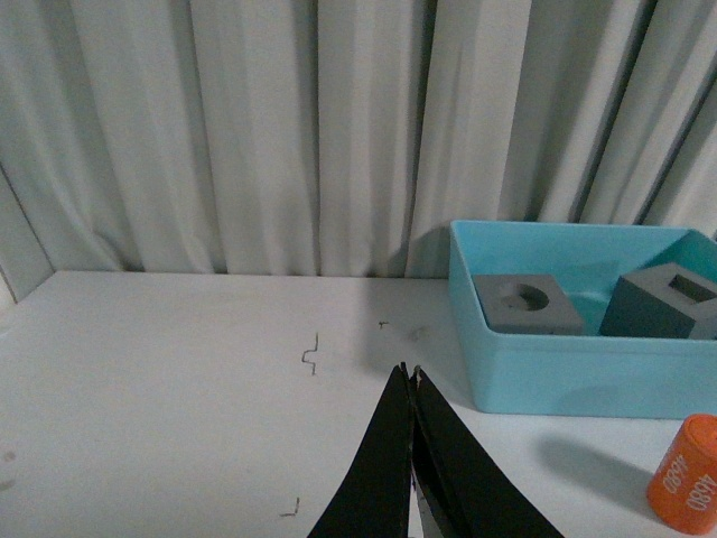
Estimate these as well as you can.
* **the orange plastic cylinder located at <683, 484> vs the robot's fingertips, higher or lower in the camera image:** lower
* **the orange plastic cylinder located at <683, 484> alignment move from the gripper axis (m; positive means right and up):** 0.23, -0.22
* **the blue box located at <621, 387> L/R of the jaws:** right
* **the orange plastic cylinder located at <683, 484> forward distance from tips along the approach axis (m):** 0.12
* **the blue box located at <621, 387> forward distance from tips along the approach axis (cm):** 22
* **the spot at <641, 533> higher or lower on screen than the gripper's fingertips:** lower
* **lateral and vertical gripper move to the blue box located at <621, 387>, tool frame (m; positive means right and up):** 0.23, -0.22
